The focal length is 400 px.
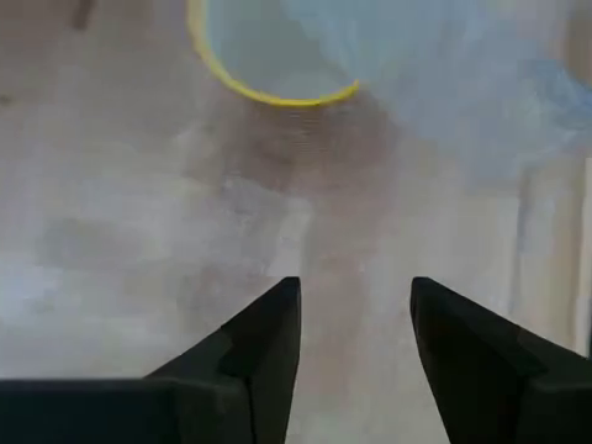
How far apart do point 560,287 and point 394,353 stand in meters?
0.115

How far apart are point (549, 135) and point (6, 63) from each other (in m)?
0.370

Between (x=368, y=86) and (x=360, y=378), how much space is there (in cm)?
18.9

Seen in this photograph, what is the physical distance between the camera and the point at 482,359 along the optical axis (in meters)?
0.066

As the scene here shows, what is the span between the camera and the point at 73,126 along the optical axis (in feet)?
0.901

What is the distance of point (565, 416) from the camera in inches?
1.84

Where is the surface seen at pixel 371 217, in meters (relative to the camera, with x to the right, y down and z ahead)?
(0.049, -0.003, 0.254)

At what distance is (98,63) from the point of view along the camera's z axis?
0.280 meters

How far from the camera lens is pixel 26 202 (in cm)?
26.9

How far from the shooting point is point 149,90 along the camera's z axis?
0.904ft

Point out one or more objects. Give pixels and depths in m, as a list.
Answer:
- yellow-rimmed mug (264, 56): 0.274 m

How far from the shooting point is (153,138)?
271 mm

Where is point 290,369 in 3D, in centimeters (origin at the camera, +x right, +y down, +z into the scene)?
(-0.1, 3.3, 8.8)

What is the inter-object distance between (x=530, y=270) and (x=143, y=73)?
0.941 ft

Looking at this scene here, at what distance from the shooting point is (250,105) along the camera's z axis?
270 mm
